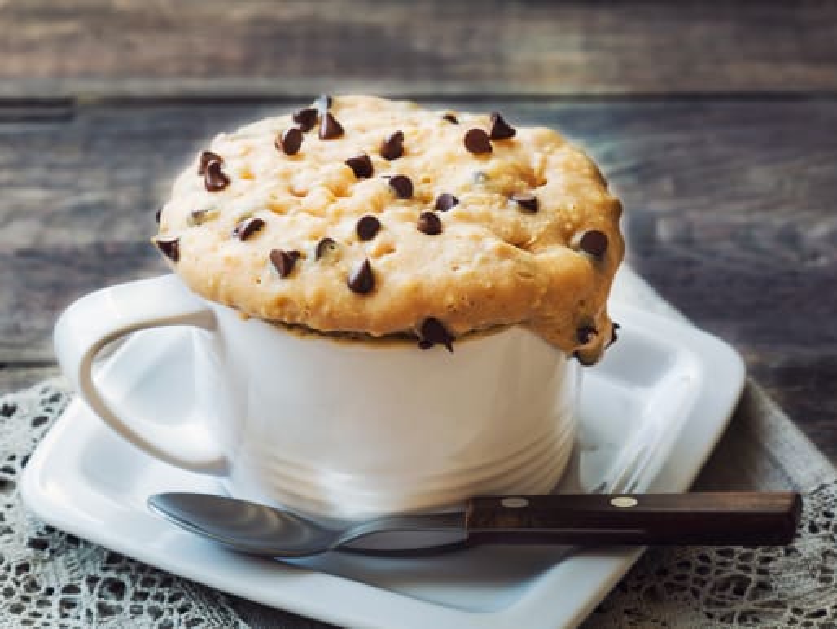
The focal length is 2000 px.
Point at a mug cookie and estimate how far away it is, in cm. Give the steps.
Location: (399, 227)
Edge pixels: (165, 207), (621, 246)
Span in pixels = sqrt((621 - 165)^2 + (246 - 207)^2) = 458 px
Real span ≈ 10.3 cm
Depth = focal length * real span / span in pixels = 2000 * 10.3 / 458 = 45.0 cm
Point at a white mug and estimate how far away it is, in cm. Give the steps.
Location: (339, 408)
Edge pixels: (61, 364), (569, 442)
Span in pixels = sqrt((569 - 61)^2 + (442 - 364)^2) = 514 px
Real span ≈ 11.6 cm
Depth = focal length * real span / span in pixels = 2000 * 11.6 / 514 = 45.1 cm
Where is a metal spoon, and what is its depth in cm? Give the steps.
Location: (499, 522)
Edge pixels: (157, 512), (797, 517)
Span in pixels = sqrt((797 - 157)^2 + (517 - 512)^2) = 640 px
Real span ≈ 14.5 cm
Depth = focal length * real span / span in pixels = 2000 * 14.5 / 640 = 45.3 cm
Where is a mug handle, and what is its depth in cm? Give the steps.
Location: (119, 323)
Edge pixels: (103, 289), (189, 470)
Span in pixels = sqrt((189 - 103)^2 + (470 - 289)^2) = 200 px
Real span ≈ 4.5 cm
Depth = focal length * real span / span in pixels = 2000 * 4.5 / 200 = 45.0 cm
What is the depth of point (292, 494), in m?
0.465
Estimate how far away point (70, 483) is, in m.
0.476
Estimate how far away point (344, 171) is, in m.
0.467
